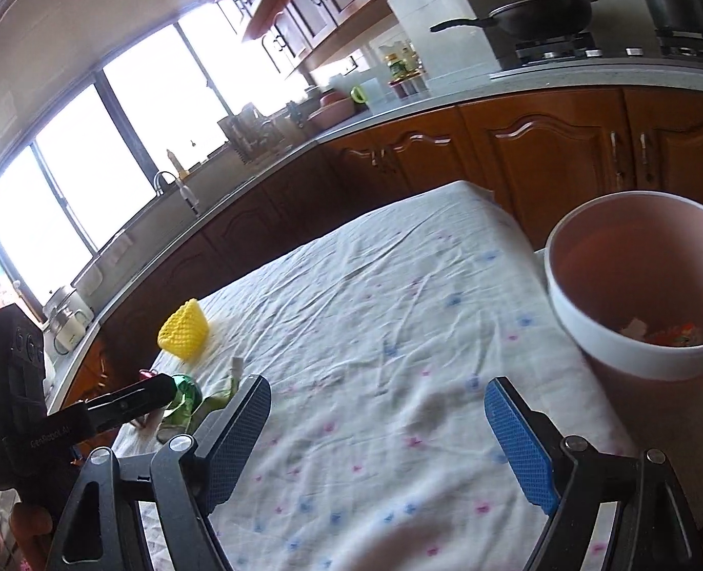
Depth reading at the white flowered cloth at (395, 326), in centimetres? 28.0 cm
